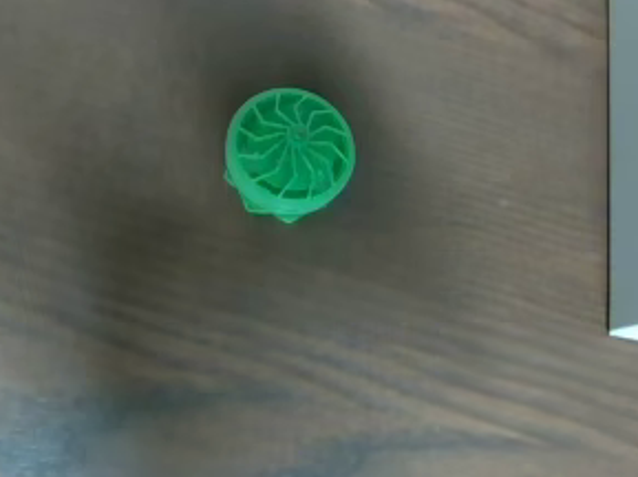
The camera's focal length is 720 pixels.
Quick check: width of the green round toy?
About 51 mm.
